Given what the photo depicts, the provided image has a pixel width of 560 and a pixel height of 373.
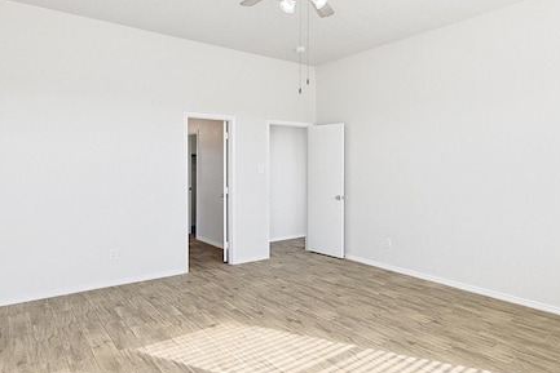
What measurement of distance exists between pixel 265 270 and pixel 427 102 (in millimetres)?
3100

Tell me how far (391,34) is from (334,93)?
5.16ft

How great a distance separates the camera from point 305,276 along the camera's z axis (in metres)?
5.21

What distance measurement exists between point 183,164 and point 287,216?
2.84 meters

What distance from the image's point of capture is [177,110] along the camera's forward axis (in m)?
5.37

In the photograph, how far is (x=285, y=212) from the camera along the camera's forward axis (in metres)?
7.66

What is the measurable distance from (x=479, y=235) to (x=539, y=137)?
1246 mm

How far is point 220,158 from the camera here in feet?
22.6

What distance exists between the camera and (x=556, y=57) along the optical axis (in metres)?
3.48

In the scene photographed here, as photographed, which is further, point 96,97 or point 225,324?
point 96,97

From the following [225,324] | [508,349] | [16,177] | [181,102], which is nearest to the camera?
[508,349]

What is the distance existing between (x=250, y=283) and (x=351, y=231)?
183 centimetres

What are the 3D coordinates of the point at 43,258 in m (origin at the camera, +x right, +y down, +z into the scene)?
(-2.49, 0.76, 4.63)

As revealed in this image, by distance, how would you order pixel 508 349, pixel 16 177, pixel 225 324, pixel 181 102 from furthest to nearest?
pixel 181 102 → pixel 16 177 → pixel 225 324 → pixel 508 349

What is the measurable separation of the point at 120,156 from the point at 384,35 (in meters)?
3.59

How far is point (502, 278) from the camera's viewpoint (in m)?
4.06

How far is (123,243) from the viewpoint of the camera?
5.07m

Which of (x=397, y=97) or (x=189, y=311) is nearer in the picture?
(x=189, y=311)

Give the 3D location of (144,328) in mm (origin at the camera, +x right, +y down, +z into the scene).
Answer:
(-1166, 1243, 3726)

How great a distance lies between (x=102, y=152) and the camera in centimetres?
491

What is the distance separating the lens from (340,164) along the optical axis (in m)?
6.02

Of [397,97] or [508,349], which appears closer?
[508,349]

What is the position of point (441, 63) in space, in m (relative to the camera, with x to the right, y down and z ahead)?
(1.97, -1.49, 4.58)
